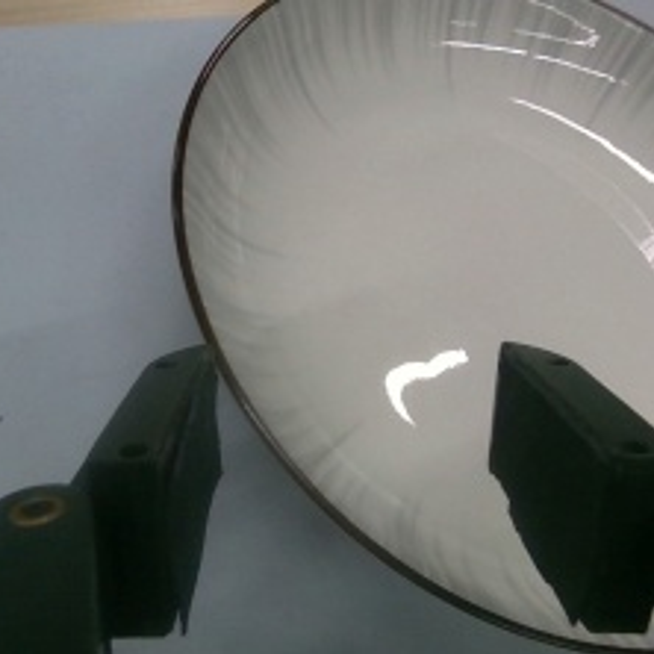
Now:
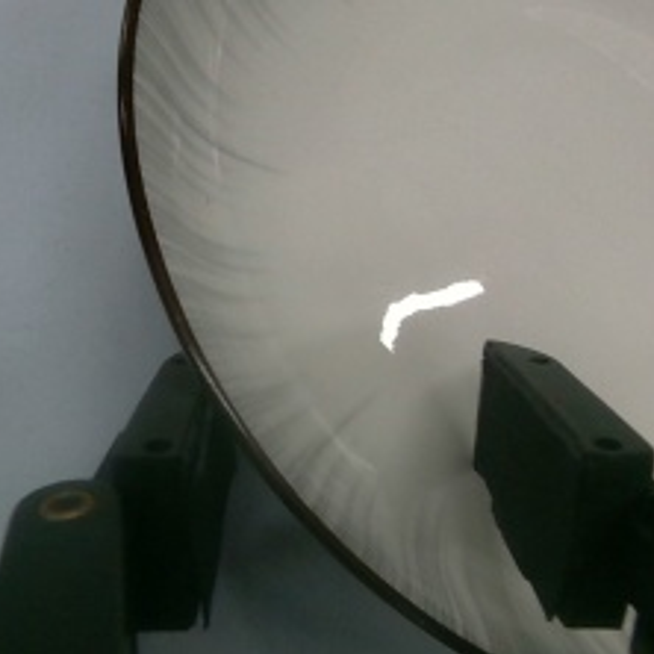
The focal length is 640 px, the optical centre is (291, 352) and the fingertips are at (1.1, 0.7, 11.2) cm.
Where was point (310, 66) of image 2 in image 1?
[306, 179]
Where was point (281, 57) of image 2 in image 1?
[283, 173]
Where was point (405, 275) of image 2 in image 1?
[391, 330]
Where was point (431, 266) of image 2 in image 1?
[412, 324]
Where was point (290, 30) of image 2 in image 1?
[288, 153]
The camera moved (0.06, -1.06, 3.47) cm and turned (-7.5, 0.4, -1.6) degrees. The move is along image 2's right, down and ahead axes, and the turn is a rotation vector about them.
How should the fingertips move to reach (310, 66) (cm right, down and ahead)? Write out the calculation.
Match in image 1: (306, 179)
Lens distortion: small
With the camera's turn undone = (306, 179) rotated by (7.5, -0.4, 1.6) degrees = (308, 86)
Shift in y = 86 − 66 = 20 px
Pixels from centre = 86 − 352 = -266 px
Depth = (focal length × move down − pixels from centre × move ahead) ÷ shift = (640 × (-1.06) − (-266) × 3.47) ÷ 20 = (-678.4 − (-923.02)) ÷ 20 = 244.62 ÷ 20 = 12.2 cm
Right of the camera = (x − centre x) × depth ÷ focal length = (310 − 291) × 12.2 ÷ 640 = 0.4 cm
Down from the camera = (y − centre y) × depth ÷ focal length = (66 − 352) × 12.2 ÷ 640 = -5.5 cm
Offset = (right, down, depth) − fingertips = (0.4, -5.5, 12.2) − (1.1, 0.7, 11.2) = (-0.7, -6.2, 1.0) cm
Is that point where the fingertips would close? no
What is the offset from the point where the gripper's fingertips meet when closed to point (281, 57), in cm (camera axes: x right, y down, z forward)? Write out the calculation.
Match in image 1: (283, 173)
Lens distortion: small, but there's too little parallax to triangulate reliably
Depth by eye ≈ 11.9 cm
Right of the camera = (x − centre x) × depth ÷ focal length = (281 − 291) × 11.9 ÷ 640 = -0.2 cm
Down from the camera = (y − centre y) × depth ÷ focal length = (57 − 352) × 11.9 ÷ 640 = -5.5 cm
Offset = (right, down, depth) − fingertips = (-0.2, -5.5, 11.9) − (1.1, 0.7, 11.2) = (-1.3, -6.2, 0.7) cm
Is that point where the fingertips would close? no
